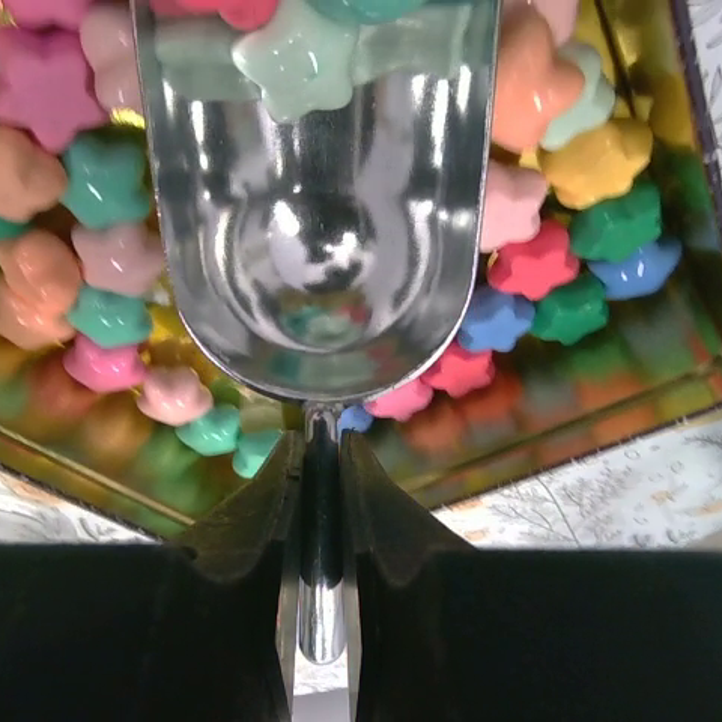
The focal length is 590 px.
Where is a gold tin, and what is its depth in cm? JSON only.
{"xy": [676, 354], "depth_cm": 15.4}
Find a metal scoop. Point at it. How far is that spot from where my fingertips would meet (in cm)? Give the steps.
Where the fingertips would meet: at (324, 443), depth ≈ 14.9 cm
Metal scoop: at (321, 232), depth ≈ 10.6 cm
Forward = object depth − fingertip depth = 10.6 − 14.9 = -4.3 cm
Right of the fingertips ≈ 0.0 cm
Down from the fingertips ≈ -4.3 cm
Total distance = √(forward² + right² + down²) = √((-4.3)² + 0.0² + (-4.3)²) = 6.1 cm
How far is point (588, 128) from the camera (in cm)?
12.5
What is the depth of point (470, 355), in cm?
18.0
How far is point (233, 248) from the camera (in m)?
0.106
